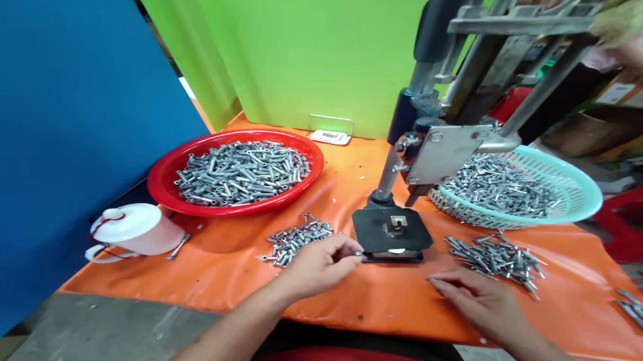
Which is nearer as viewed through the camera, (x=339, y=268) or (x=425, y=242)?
(x=339, y=268)

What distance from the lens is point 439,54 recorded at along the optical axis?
0.222m

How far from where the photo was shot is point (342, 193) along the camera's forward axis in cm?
49.2

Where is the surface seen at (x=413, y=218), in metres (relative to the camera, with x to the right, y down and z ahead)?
(0.180, 0.099, 0.389)

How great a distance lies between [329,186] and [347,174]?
73 mm

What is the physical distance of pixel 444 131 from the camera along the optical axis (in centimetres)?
17.6

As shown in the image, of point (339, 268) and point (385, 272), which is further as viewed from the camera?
point (385, 272)

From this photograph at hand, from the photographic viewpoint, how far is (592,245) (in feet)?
1.116

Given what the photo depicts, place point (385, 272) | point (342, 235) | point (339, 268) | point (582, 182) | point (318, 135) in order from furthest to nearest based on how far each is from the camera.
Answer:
point (318, 135)
point (582, 182)
point (385, 272)
point (342, 235)
point (339, 268)

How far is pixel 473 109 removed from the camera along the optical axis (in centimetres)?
16.4

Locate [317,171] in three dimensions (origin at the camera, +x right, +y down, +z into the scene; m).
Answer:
(-0.006, -0.021, 0.420)

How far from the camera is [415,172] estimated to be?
217 mm

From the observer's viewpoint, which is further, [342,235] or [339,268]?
[342,235]

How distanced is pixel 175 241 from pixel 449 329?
48.3 centimetres

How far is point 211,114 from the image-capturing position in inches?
27.30

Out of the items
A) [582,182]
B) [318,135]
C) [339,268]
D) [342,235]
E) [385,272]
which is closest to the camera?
[339,268]

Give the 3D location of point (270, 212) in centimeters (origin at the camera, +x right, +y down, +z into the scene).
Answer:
(-11.0, 9.5, 45.1)

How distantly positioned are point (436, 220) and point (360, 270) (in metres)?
0.210

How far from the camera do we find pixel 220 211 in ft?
1.151

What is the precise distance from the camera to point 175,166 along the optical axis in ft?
1.500

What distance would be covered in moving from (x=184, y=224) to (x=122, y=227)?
4.89 inches

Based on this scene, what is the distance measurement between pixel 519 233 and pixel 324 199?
411 mm

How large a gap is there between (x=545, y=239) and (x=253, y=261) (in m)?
0.559
